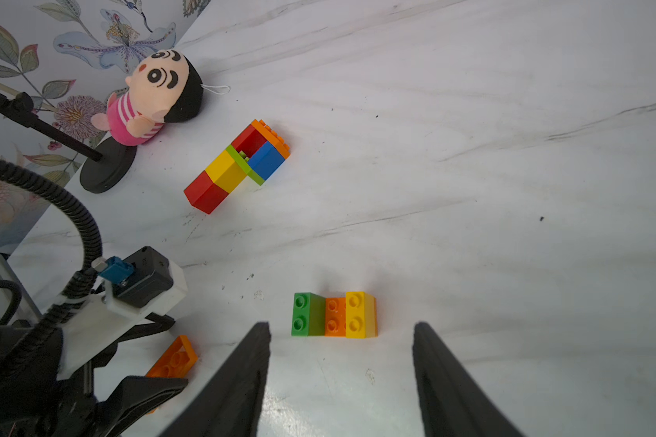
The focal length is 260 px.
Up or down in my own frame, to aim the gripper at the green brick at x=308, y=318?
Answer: To aim directly at the green brick at x=308, y=318, the end effector must shift, in its own frame, down.
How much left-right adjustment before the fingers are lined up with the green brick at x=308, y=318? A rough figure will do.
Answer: It comes to 3 centimeters to the left.
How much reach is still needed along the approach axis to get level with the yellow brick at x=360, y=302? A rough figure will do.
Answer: About 9 centimeters, forward only.
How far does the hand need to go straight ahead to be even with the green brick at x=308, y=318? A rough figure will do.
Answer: 8 centimeters or so.
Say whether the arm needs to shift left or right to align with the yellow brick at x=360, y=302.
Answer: Pretty sure it's right.
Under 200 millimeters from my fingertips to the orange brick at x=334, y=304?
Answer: yes
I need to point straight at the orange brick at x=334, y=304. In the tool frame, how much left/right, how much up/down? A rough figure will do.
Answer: The in-plane displacement from the gripper axis to the orange brick at x=334, y=304 amounts to 1 centimeter to the left and 10 centimeters down.
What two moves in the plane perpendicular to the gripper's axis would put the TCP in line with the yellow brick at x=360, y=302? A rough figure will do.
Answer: Shift 2 centimeters to the right and 8 centimeters down.
